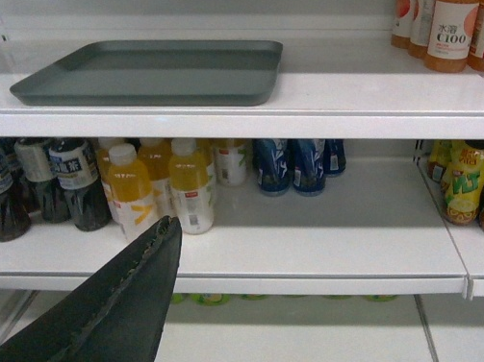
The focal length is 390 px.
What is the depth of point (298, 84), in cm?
55.8
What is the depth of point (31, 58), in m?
0.67
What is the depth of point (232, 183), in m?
0.82
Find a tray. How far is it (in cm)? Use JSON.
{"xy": [114, 60], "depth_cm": 63.9}
